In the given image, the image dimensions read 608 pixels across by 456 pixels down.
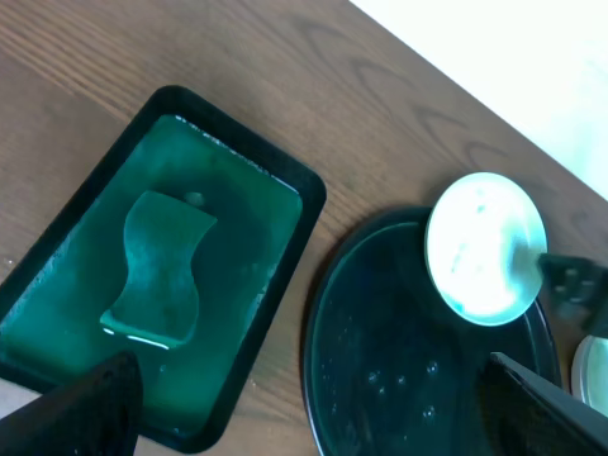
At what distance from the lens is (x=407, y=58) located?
584 millimetres

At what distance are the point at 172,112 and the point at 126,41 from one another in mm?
89

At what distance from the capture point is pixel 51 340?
0.309 m

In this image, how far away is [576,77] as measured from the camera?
547mm

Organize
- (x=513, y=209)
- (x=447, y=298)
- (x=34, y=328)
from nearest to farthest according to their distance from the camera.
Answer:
(x=34, y=328) < (x=447, y=298) < (x=513, y=209)

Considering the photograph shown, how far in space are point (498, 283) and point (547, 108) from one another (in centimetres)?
28.7

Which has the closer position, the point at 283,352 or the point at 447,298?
the point at 283,352

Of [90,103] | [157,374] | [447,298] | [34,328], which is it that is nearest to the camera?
[34,328]

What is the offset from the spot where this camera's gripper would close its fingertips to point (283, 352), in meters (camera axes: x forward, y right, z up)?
(0.292, -0.020, -0.083)

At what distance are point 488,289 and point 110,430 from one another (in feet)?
1.640

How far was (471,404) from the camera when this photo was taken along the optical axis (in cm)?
45.2

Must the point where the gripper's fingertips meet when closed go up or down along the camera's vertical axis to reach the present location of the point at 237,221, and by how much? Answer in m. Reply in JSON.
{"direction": "up", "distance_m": 0.041}

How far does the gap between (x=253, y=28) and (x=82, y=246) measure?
0.312m

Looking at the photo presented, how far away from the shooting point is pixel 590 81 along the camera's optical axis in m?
0.544

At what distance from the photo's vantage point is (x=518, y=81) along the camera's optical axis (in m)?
0.581

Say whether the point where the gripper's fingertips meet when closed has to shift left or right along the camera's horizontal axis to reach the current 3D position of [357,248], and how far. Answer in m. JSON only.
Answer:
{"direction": "right", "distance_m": 0.057}

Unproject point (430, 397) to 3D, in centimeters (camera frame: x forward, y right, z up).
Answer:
(43.2, 13.3, -17.9)

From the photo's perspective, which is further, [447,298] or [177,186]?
[447,298]

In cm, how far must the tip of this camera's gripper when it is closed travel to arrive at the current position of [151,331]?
28.2

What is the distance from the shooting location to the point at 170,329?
13.69 inches

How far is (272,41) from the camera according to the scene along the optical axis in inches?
19.19

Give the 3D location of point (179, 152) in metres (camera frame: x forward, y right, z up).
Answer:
(0.396, -0.120, 0.072)

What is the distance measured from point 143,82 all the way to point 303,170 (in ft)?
0.583

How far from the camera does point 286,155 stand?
409mm

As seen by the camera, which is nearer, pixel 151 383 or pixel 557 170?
pixel 151 383

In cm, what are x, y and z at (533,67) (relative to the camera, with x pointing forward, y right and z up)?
(55.7, 31.6, 22.0)

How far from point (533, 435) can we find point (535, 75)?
618 millimetres
